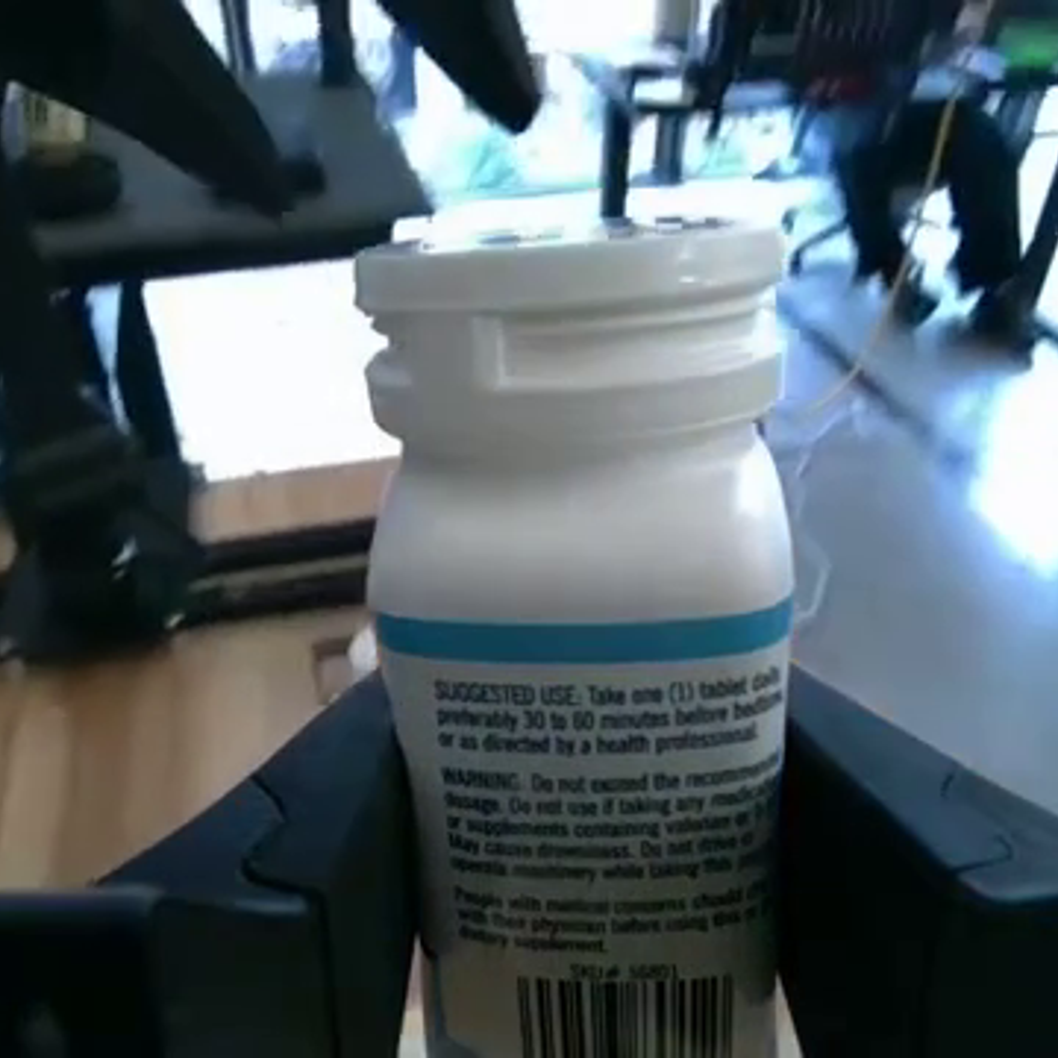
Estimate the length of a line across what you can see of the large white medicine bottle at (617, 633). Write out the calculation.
Actual size ≈ 3.4 cm
Endpoints: (376, 643), (793, 626)
Apparent size = √((793 − 376)² + (643 − 626)²) = 417 px
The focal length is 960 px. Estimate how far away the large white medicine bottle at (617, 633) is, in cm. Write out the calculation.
Distance = focal length × actual size ÷ apparent size = 960 × 3.4 ÷ 417 = 7.8 cm
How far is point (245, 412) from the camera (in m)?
2.478
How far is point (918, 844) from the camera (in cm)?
6.3
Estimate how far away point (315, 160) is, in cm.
94.9
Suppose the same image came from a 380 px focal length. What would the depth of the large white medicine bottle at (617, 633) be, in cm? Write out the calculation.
Distance = focal length × actual size ÷ apparent size = 380 × 3.4 ÷ 417 = 3.1 cm
